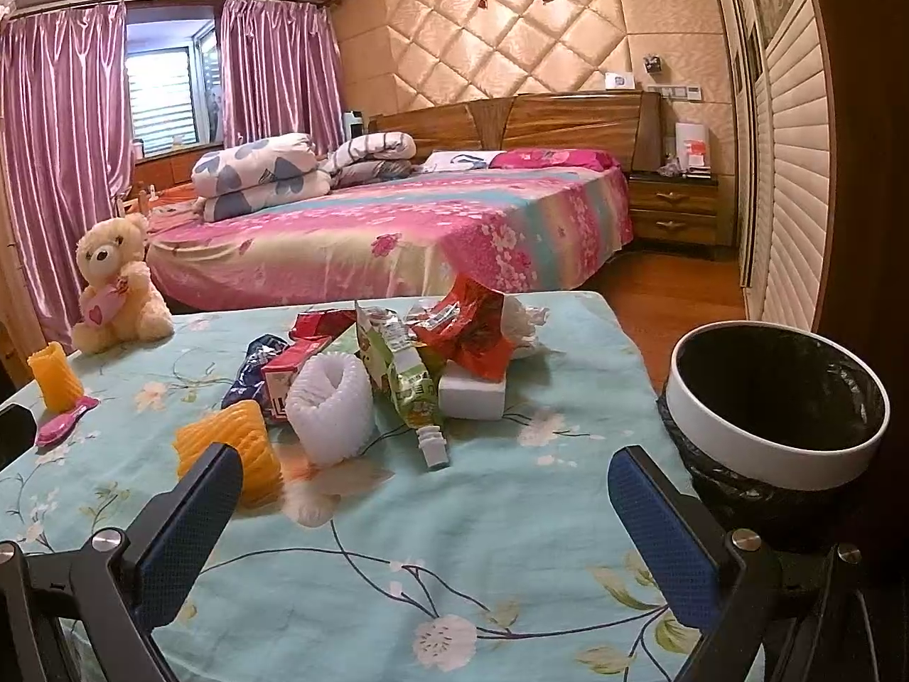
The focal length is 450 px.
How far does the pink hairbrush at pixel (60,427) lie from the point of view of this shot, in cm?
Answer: 35.0 cm
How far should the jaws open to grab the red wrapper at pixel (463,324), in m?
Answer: 0.069 m
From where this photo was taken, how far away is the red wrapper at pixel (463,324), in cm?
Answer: 32.4 cm
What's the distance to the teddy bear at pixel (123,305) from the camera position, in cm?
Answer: 56.6 cm
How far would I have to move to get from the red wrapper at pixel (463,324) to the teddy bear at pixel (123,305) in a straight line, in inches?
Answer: 21.2 in
